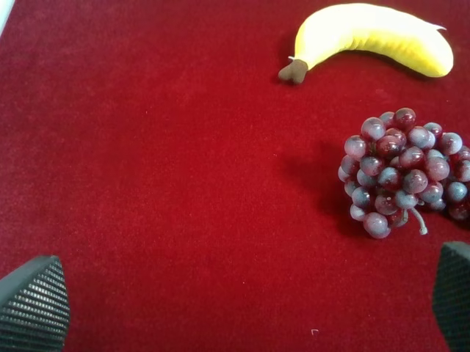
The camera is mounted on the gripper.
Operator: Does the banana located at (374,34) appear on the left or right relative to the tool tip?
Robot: right
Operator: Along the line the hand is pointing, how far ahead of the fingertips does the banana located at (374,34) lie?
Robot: 40.6 centimetres
